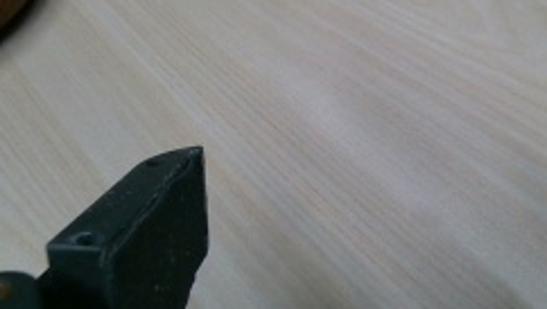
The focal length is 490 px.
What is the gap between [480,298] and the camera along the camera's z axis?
11.7cm

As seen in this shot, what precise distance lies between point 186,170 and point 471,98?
102mm

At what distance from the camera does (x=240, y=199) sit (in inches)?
5.76

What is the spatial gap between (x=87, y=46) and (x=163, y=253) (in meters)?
0.143

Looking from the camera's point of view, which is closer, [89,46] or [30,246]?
[30,246]

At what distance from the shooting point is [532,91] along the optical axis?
0.480 ft

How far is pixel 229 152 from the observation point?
0.156 metres

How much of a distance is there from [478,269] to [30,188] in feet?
0.443

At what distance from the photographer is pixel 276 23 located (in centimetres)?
18.4

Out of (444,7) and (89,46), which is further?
(89,46)

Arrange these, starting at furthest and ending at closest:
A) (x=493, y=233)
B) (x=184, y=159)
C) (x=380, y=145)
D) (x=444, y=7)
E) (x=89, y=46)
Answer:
(x=89, y=46), (x=444, y=7), (x=380, y=145), (x=493, y=233), (x=184, y=159)

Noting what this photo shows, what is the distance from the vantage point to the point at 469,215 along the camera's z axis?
12.9 centimetres

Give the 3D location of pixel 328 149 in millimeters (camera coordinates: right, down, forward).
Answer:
(17, -1, 149)

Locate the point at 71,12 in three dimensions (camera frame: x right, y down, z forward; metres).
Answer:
(-0.081, -0.058, 0.210)

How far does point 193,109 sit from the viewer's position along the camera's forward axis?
0.553 feet

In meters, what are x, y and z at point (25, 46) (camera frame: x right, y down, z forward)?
(-0.094, -0.042, 0.203)

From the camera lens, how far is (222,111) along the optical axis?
0.165 metres

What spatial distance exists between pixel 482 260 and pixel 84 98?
5.55 inches

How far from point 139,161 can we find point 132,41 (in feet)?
0.183

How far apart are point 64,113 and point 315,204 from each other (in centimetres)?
9.5

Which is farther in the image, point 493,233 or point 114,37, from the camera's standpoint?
point 114,37

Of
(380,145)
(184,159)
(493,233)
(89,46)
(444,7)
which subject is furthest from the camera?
(89,46)

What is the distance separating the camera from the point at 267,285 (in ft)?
0.429
